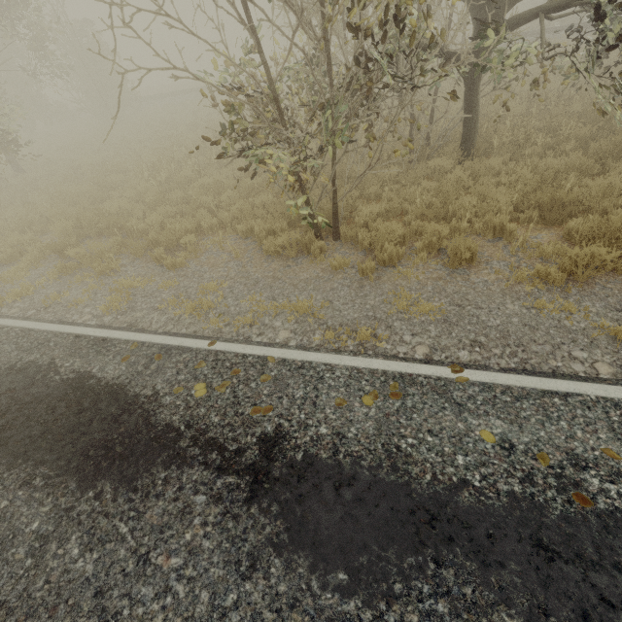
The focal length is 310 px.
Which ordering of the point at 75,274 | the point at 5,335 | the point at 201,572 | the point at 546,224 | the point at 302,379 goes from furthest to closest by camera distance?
the point at 75,274
the point at 546,224
the point at 5,335
the point at 302,379
the point at 201,572

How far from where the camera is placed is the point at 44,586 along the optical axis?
8.76ft

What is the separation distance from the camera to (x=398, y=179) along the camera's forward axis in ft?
27.7

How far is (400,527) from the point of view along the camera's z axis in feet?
8.61

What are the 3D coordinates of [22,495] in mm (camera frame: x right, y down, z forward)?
(-3053, 1951, 3295)

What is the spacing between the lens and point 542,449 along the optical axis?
293 centimetres

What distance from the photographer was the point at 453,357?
13.2 feet

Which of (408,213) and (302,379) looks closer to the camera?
(302,379)

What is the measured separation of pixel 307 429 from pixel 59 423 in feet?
10.5

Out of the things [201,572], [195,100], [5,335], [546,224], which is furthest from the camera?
[195,100]

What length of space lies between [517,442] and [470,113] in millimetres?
8137

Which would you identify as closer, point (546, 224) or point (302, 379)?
point (302, 379)

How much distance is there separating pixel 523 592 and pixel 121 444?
3.97 metres

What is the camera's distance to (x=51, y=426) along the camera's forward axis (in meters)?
3.92

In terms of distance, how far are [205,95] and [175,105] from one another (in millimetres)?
24368

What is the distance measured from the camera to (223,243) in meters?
7.31

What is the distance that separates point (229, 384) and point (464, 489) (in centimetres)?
280

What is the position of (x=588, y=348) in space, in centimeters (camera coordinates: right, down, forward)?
(345, 47, 387)

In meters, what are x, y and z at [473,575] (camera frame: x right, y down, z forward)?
(1.22, 1.99, 2.33)

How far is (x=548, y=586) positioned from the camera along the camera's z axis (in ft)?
7.33

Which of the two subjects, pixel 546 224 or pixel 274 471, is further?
pixel 546 224

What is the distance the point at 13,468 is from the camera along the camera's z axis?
354cm

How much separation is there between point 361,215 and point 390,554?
6127 mm
